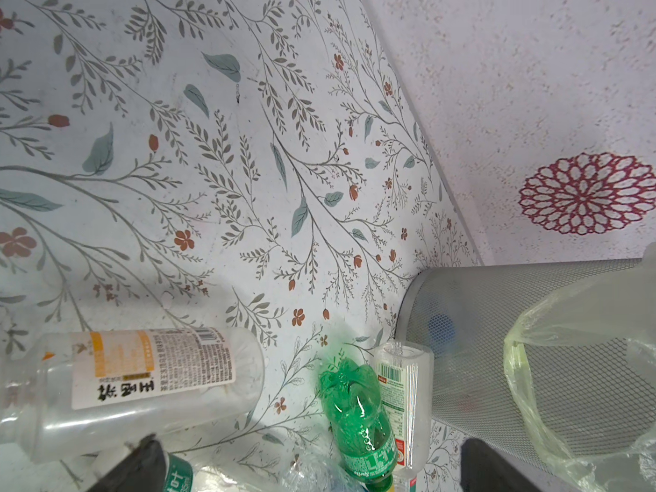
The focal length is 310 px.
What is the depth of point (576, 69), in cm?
36.9
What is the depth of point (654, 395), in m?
0.221
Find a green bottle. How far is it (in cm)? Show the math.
Location: (347, 382)
Endpoints: (335, 437), (388, 420)
Size in the image = √((388 - 335)² + (437 - 420)²) = 56 px
Actual size ≈ 5.6 cm
Depth = focal length × actual size / size in the image = 310 × 5.6 / 56 = 31.0 cm
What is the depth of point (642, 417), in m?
0.230
